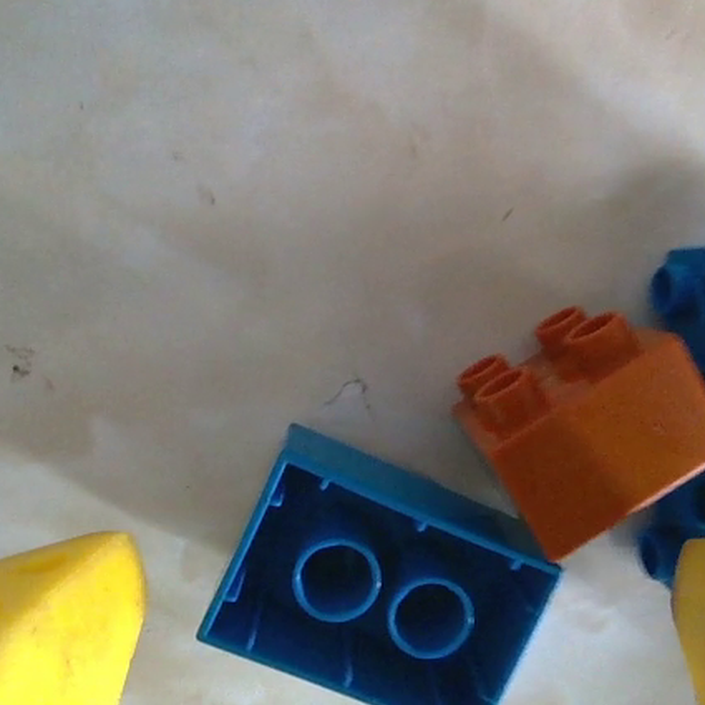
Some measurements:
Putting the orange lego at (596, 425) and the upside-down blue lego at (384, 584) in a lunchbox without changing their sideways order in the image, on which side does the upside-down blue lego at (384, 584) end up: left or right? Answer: Left
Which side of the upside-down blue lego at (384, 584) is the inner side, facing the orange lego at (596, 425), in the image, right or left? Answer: Right
